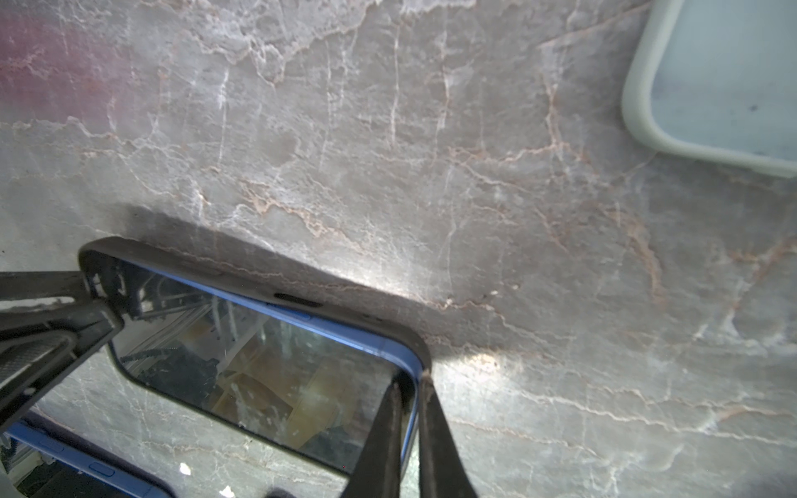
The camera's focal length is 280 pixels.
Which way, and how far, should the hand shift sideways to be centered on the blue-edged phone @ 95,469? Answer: left: 19.7 centimeters
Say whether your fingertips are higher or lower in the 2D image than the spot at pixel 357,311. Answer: lower
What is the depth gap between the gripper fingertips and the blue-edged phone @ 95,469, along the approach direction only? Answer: 3.9 centimeters
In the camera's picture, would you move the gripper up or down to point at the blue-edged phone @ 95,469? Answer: down
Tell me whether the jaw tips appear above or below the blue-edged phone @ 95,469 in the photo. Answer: above
